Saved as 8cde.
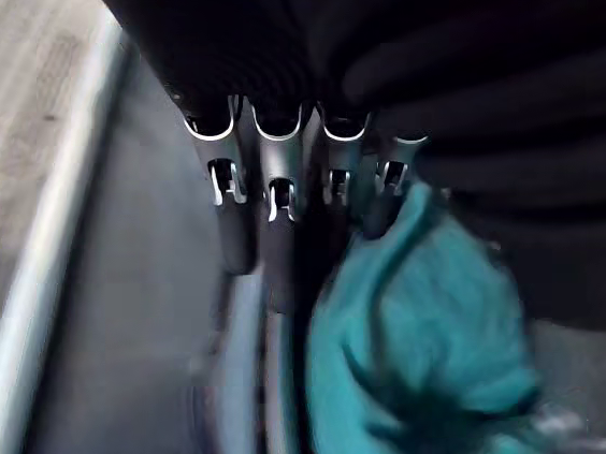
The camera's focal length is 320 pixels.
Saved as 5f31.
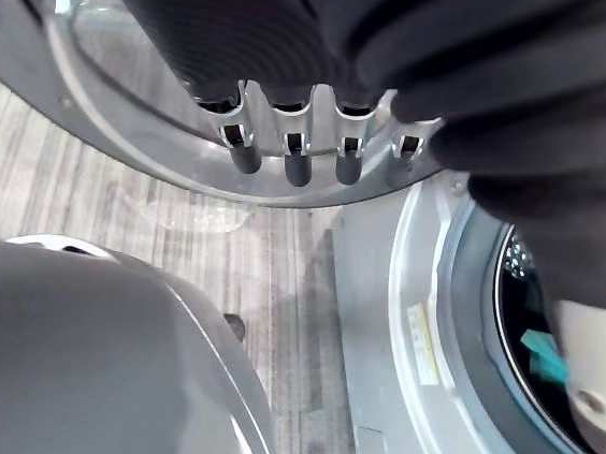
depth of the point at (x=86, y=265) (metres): 0.125
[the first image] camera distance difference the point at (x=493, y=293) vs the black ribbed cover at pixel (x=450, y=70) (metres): 0.059
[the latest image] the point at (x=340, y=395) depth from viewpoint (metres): 0.574
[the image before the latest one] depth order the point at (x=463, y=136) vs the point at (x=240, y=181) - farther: point at (x=240, y=181)
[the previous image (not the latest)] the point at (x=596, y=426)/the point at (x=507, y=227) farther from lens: point at (x=596, y=426)
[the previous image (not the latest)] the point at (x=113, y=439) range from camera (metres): 0.111
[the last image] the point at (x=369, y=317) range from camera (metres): 0.466
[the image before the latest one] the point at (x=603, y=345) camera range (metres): 0.152
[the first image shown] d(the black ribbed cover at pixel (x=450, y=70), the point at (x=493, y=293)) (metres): 0.092
